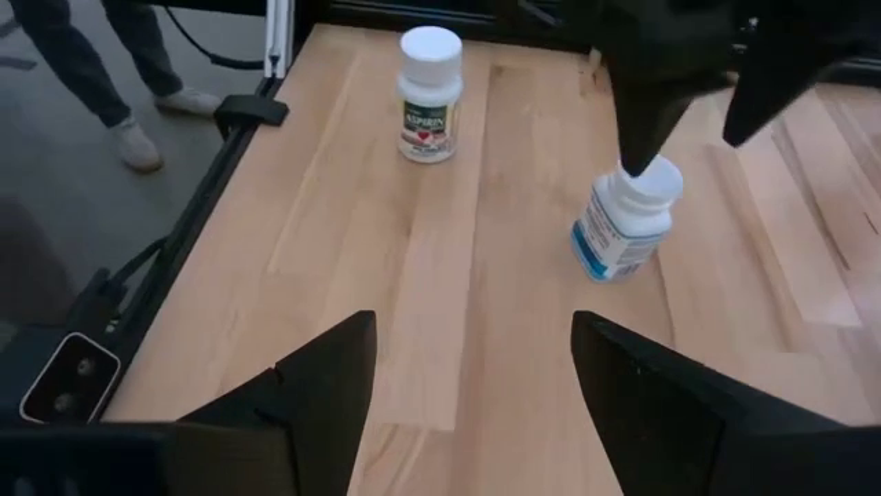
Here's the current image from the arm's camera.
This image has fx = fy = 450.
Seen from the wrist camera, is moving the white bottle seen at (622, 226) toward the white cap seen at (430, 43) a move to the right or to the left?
left
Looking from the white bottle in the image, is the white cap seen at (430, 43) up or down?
up
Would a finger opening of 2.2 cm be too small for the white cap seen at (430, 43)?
yep
